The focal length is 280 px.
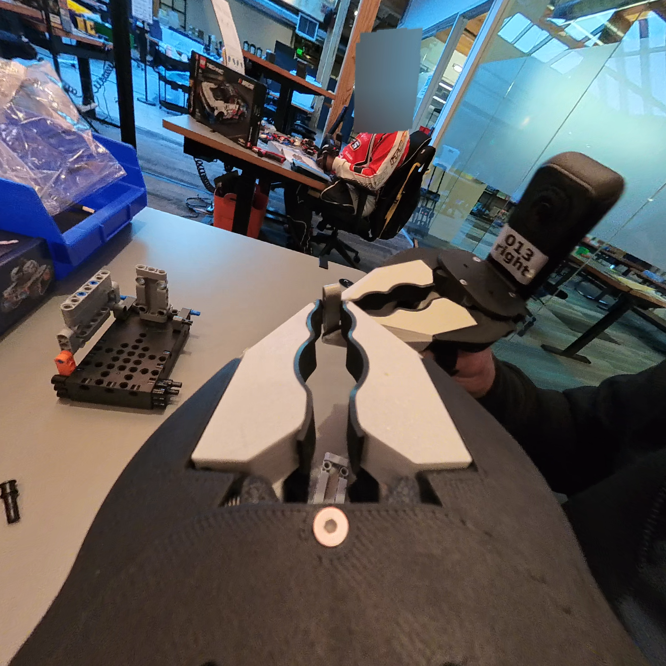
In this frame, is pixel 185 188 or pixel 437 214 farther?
pixel 437 214

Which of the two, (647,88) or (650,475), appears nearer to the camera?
(650,475)

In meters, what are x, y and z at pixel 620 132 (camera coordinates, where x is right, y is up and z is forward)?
(1.645, 1.145, 1.597)

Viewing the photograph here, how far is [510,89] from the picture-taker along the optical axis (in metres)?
2.530

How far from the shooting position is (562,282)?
232.4cm

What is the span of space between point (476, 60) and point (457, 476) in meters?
4.496

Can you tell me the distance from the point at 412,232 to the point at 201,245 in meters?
3.990

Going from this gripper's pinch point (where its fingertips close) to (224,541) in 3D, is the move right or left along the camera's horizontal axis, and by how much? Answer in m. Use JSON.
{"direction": "left", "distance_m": 0.018}

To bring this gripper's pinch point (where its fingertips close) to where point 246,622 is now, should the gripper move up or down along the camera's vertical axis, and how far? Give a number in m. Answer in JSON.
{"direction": "down", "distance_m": 0.056}

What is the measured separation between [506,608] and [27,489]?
25.7cm

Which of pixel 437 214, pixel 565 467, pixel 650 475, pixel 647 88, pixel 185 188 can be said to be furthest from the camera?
pixel 437 214

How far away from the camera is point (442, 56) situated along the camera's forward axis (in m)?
3.804

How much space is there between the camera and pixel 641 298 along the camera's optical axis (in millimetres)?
2116

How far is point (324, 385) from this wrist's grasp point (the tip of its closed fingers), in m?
0.186

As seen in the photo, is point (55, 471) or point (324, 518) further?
point (55, 471)

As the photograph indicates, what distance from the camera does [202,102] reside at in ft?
4.543

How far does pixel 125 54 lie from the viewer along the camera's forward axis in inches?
37.87

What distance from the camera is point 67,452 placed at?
193mm

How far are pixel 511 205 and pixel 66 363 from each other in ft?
9.688

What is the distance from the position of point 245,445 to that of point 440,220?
176.13 inches

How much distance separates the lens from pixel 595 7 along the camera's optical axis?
2.043 metres

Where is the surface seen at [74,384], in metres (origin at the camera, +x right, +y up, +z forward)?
(-0.190, -0.038, 0.206)

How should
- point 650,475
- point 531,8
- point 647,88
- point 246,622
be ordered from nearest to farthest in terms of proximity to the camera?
point 246,622
point 650,475
point 647,88
point 531,8

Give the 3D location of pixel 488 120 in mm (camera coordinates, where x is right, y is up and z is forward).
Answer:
(1513, 2065, 2711)

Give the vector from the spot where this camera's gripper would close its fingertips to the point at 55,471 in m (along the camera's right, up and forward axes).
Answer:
(-0.182, -0.106, 0.031)

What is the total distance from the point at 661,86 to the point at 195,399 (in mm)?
2582

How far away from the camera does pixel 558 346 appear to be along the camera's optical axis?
8.745 ft
